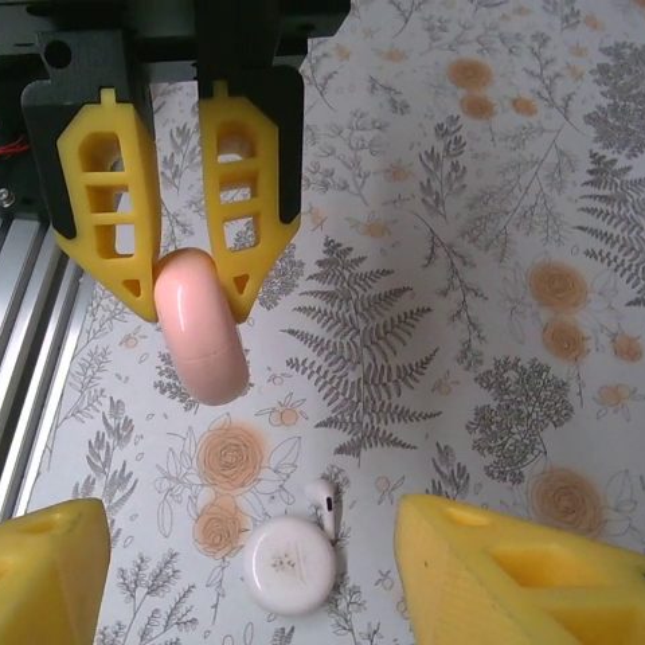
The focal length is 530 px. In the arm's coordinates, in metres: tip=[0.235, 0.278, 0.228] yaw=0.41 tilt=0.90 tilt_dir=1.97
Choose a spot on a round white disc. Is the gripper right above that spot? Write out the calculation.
Round white disc: pixel (290, 569)
Spot straight below the gripper: (246, 562)
Gap right in the image: about 0.023 m
Gap up in the image: about -0.005 m
Image right, in the arm's axes = (cos(yaw), sin(yaw)) = (cos(0.41), sin(0.41)) = (0.917, 0.399)
Image up, in the arm's axes = (-sin(yaw), cos(yaw)) = (-0.399, 0.917)
Move = gap right * image right + gap up * image up = 0.023 * (0.917, 0.399) + (-0.005) * (-0.399, 0.917) = (0.023, 0.005) m
Target = tip + move = (0.235, 0.278) + (0.023, 0.005) = (0.258, 0.283) m
Distance to move = sqrt(0.023^2 + 0.005^2) = 0.024 m
Lined up (within 0.02 m)? 0.024 >= 0.02, so no
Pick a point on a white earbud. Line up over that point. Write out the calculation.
White earbud: pixel (325, 503)
Spot straight below the gripper: (246, 562)
Gap right in the image: about 0.044 m
Gap up in the image: about 0.029 m
Image right, in the arm's axes = (cos(yaw), sin(yaw)) = (cos(0.41), sin(0.41)) = (0.917, 0.399)
Image up, in the arm's axes = (-sin(yaw), cos(yaw)) = (-0.399, 0.917)
Move = gap right * image right + gap up * image up = 0.044 * (0.917, 0.399) + 0.029 * (-0.399, 0.917) = (0.029, 0.044) m
Target = tip + move = (0.235, 0.278) + (0.029, 0.044) = (0.264, 0.322) m
Distance to move = sqrt(0.029^2 + 0.044^2) = 0.053 m
Lined up already (within 0.02 m)? 0.053 >= 0.02, so no
